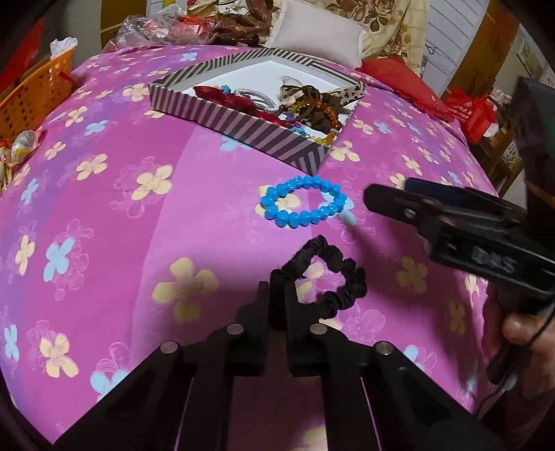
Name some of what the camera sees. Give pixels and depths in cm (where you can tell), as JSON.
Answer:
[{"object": "striped tray", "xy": [243, 128], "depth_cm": 17.7}, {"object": "blue bead bracelet", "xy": [302, 201]}, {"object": "black scrunchie", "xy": [324, 274], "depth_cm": 14.3}]

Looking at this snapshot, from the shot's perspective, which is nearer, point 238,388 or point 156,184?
point 238,388

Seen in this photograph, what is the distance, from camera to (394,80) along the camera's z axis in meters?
0.530

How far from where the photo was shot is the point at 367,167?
0.223 metres

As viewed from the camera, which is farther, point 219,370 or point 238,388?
point 238,388

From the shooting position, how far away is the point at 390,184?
21.9cm

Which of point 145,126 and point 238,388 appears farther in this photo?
point 145,126

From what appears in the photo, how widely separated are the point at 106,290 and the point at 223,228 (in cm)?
9.5

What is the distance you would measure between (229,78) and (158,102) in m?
0.144

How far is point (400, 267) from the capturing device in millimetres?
161

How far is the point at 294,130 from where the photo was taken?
8.68 inches

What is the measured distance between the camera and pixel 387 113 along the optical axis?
0.362 m

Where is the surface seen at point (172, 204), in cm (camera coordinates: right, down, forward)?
(-7.9, -2.2, 14.6)

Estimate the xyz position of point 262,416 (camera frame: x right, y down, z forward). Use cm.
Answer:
(-0.9, 10.6, 8.9)

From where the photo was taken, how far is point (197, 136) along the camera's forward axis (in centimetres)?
19.0

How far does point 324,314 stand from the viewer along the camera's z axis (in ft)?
0.412

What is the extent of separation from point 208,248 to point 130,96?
275 mm

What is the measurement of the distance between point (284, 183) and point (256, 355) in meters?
0.135
